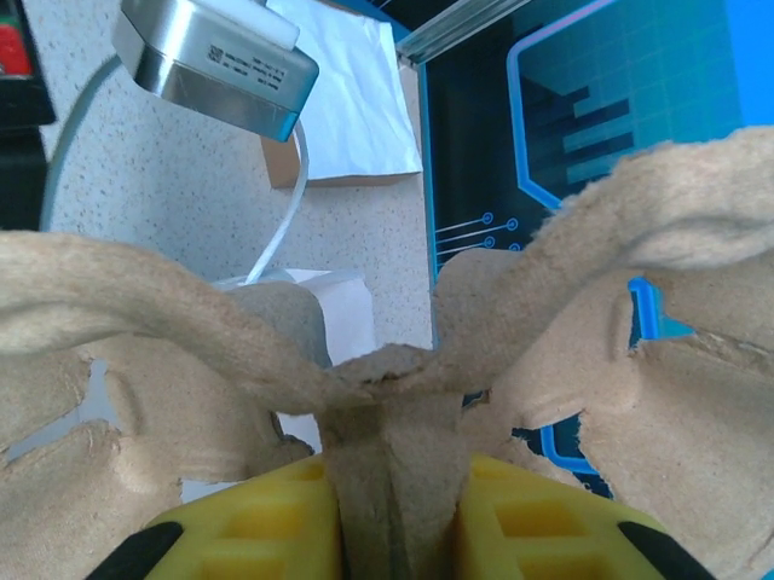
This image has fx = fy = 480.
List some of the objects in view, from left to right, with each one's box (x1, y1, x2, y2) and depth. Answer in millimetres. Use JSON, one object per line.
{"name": "silver metal scanner", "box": [114, 0, 319, 141], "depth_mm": 116}
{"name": "brown cardboard box", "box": [261, 0, 416, 188], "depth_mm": 514}
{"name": "white paper", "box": [267, 0, 422, 179], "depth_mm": 565}

